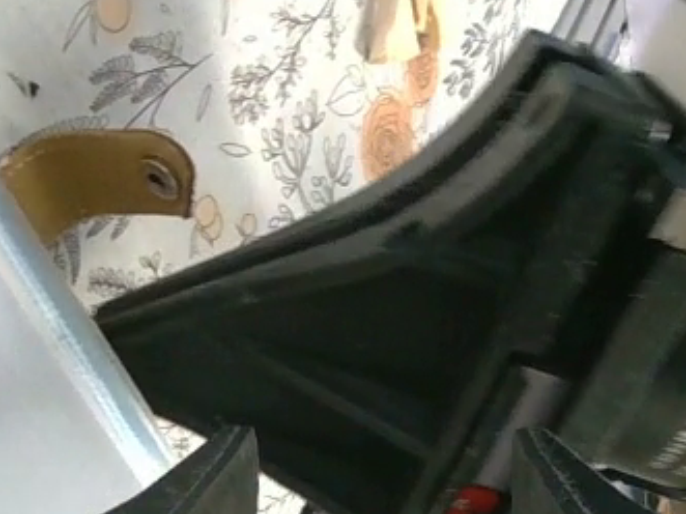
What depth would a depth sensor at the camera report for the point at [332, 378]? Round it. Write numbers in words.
seven inches
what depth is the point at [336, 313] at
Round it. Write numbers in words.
seven inches
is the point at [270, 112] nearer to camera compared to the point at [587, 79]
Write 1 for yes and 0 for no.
0
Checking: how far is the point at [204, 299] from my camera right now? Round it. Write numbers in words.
seven inches
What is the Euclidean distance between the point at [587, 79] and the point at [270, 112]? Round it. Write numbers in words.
six inches
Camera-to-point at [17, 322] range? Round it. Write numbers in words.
six inches
